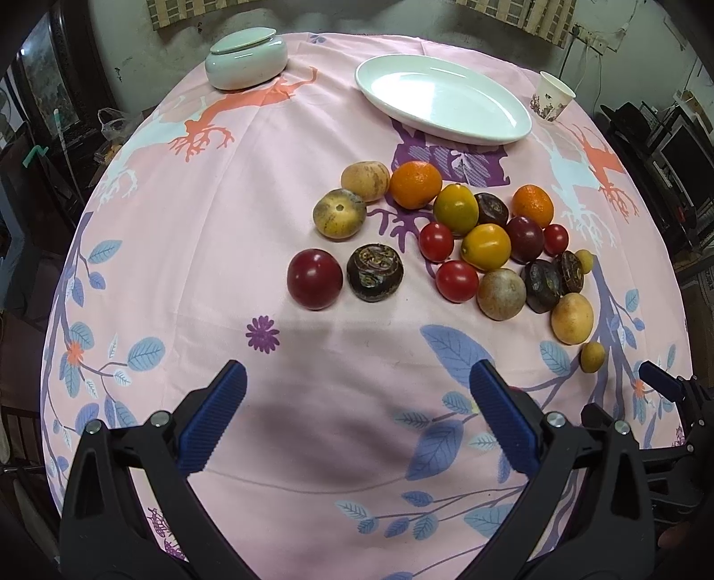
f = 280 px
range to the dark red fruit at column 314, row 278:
17.1cm
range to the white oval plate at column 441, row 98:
31.9cm
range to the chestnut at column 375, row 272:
18.8cm
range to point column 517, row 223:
20.3cm
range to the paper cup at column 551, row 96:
27.8cm
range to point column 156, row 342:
17.5cm
